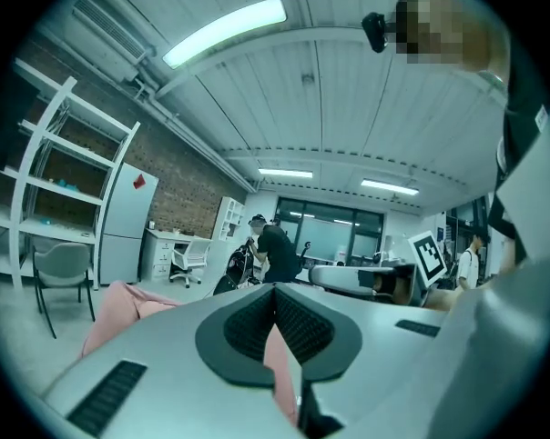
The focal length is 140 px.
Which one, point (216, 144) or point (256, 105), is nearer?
point (256, 105)

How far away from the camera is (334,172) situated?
286.2 cm

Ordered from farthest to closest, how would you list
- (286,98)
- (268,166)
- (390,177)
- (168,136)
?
(268,166) → (390,177) → (168,136) → (286,98)

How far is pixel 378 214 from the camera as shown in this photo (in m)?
3.540

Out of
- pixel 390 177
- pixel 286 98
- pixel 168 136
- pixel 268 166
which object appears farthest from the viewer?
pixel 268 166

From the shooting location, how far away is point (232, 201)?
3.552 metres

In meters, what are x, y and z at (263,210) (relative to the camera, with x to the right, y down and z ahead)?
(-0.354, -0.285, 4.260)

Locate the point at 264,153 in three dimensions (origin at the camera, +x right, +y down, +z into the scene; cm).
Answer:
(-21.2, -135.9, 265.9)

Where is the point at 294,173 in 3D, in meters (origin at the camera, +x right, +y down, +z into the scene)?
(0.393, -0.937, 2.688)

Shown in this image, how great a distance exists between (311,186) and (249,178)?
1943mm

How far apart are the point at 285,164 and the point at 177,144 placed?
226.9 cm

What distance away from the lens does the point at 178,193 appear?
2328mm

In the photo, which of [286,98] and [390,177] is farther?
[390,177]

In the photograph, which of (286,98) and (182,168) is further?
(182,168)

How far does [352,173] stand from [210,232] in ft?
11.901

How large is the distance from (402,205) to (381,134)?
2875 millimetres

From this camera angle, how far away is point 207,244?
6.997 ft

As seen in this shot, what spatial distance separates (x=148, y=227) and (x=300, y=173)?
9.590 feet

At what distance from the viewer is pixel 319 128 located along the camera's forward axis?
5.979 feet

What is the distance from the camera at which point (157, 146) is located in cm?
170.7

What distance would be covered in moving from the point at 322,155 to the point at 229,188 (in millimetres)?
2587

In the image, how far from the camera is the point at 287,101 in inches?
58.50

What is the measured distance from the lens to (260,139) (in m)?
2.405
